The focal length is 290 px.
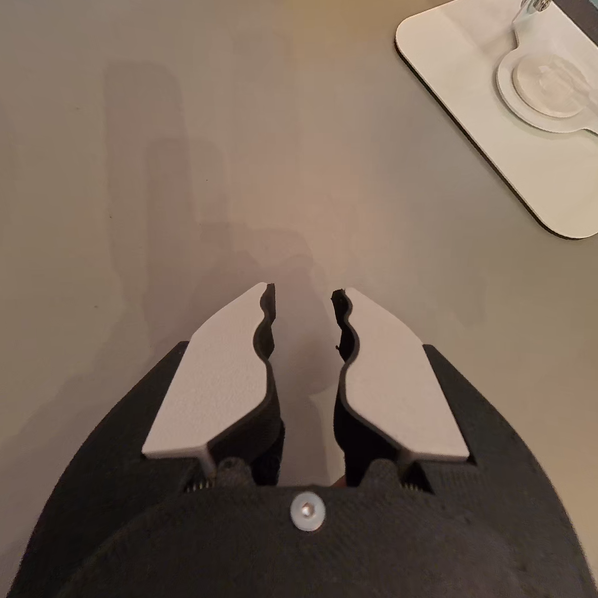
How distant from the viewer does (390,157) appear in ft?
0.70

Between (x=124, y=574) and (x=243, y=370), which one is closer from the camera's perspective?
(x=124, y=574)

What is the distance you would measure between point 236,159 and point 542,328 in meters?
0.23

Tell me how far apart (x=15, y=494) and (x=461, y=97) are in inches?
14.85

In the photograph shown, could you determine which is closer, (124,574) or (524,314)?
(124,574)

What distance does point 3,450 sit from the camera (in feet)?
0.48

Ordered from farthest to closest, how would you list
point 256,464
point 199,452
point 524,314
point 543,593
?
point 524,314
point 256,464
point 199,452
point 543,593

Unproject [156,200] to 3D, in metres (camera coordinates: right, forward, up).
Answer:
(-0.091, 0.191, 0.062)

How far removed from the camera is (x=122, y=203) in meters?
0.19

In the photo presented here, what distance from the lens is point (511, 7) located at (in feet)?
0.87

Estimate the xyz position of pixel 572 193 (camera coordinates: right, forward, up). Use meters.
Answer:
(0.202, 0.212, 0.077)

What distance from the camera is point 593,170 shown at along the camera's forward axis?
22.0 cm

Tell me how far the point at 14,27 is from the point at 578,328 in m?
0.44

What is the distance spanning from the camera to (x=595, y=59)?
0.25m

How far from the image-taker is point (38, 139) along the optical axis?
19.7 centimetres

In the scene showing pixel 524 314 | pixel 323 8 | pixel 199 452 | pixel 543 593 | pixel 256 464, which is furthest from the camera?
pixel 323 8

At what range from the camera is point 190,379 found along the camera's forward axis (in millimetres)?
78

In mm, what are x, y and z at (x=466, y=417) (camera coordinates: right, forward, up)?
(41, 68, -29)

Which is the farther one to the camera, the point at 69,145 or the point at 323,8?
the point at 323,8

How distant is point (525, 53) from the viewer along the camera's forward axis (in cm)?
24.3

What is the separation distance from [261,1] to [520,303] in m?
0.31

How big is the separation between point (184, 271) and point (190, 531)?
15.3cm

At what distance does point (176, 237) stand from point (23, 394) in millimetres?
116
